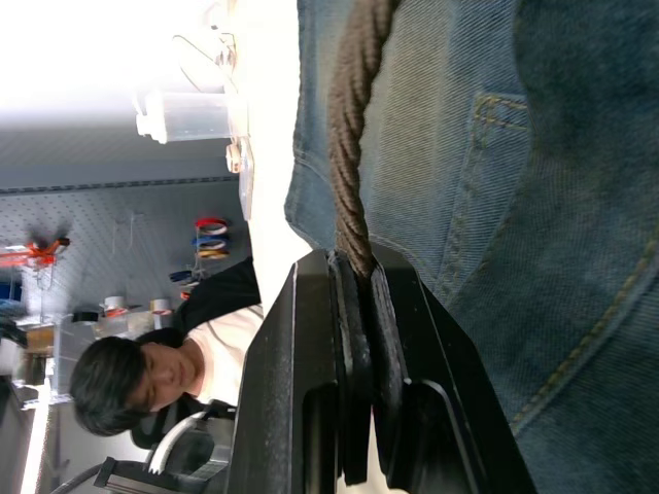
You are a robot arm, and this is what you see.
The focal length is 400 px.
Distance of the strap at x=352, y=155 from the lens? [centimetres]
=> I'd say 7 centimetres.
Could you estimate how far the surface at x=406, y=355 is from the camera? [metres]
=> Around 0.06 metres.
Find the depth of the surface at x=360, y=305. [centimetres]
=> Its depth is about 7 centimetres.
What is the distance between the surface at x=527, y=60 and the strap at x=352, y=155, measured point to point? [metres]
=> Somewhere around 0.06 metres.
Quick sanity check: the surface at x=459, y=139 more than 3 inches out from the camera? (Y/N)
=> Y
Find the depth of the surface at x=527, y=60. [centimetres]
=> The surface at x=527, y=60 sits about 10 centimetres away.
